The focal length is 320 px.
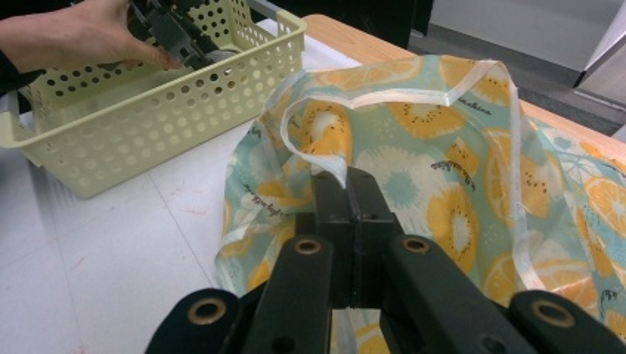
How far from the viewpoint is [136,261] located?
0.264 metres

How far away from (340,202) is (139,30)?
1.246 feet

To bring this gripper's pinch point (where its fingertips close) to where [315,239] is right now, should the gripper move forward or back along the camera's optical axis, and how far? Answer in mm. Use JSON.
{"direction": "back", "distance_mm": 38}

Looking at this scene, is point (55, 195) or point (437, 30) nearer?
point (55, 195)

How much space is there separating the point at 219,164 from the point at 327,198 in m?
0.259

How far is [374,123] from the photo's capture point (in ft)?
0.533

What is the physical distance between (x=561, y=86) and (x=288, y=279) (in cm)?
172.1

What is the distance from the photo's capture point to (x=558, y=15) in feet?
4.105

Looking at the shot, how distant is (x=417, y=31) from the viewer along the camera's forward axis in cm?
177.5

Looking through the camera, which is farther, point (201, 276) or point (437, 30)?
point (437, 30)

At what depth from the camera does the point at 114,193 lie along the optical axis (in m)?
0.316

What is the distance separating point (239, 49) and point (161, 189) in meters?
0.278

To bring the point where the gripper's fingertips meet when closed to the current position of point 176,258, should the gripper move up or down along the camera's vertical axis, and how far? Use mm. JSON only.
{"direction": "down", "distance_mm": 61}

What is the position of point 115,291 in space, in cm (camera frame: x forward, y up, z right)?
(24.8, -8.9, -15.3)

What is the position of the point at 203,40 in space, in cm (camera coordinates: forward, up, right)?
(42.4, 18.1, -14.5)

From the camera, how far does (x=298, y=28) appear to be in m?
0.344

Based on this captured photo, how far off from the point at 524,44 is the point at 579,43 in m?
0.194

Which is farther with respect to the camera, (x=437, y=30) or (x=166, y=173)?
(x=437, y=30)

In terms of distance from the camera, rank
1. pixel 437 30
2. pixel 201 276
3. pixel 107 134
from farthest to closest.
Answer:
pixel 437 30
pixel 107 134
pixel 201 276

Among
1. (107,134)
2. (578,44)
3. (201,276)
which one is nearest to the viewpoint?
(201,276)

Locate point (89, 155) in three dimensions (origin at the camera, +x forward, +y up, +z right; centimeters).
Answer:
(28.5, 1.9, -20.0)

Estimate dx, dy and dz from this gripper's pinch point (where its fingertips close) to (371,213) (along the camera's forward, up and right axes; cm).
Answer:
(-3.0, -0.3, 0.6)

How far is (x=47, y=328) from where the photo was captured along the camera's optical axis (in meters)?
0.233

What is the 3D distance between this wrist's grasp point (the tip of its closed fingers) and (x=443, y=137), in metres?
0.078

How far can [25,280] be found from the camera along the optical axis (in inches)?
10.26

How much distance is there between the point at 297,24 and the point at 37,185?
32.4 centimetres

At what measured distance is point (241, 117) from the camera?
364mm
